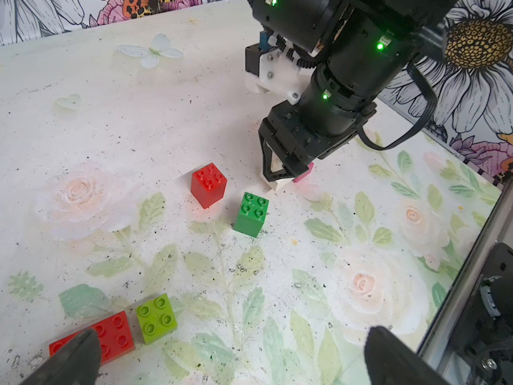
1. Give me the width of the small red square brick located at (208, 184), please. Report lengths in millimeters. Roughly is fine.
about 44 mm
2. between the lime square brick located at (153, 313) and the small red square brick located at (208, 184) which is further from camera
the small red square brick
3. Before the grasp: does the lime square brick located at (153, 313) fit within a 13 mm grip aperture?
nope
